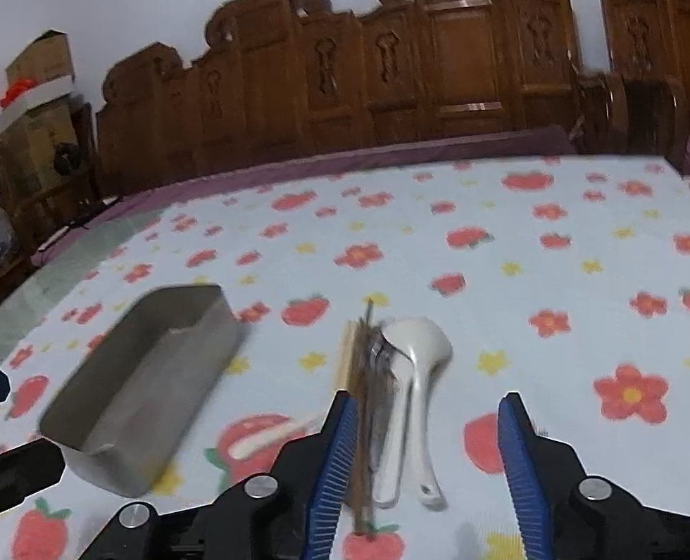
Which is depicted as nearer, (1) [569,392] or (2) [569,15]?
(1) [569,392]

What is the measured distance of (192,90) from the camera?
5.200 feet

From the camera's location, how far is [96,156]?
1906 mm

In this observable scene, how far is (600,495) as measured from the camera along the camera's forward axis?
0.206 ft

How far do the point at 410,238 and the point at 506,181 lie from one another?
0.676 feet

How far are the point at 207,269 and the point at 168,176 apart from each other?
54.31 inches

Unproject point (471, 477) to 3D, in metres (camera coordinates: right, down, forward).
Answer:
(0.071, 0.117, 0.230)

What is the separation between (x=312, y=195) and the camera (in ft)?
2.41

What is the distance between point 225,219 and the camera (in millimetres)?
750

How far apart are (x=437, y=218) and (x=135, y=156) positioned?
174.9 centimetres

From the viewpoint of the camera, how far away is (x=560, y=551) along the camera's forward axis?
56 mm

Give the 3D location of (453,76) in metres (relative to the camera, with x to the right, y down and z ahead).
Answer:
(0.314, -0.641, 1.219)

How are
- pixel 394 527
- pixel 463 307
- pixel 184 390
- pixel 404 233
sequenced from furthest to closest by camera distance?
1. pixel 404 233
2. pixel 463 307
3. pixel 184 390
4. pixel 394 527

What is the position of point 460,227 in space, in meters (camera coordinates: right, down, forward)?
(0.136, -0.063, 0.503)

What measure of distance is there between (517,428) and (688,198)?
0.56 meters

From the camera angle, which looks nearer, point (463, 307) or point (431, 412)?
point (431, 412)

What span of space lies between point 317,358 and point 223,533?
29.9 centimetres

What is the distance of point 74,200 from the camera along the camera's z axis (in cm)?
178.8

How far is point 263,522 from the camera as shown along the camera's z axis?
0.07 metres

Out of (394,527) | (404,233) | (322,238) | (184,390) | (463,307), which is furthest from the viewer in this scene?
(322,238)

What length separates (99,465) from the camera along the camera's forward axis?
0.837ft

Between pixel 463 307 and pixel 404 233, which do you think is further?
pixel 404 233

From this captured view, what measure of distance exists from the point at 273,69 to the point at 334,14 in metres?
0.29
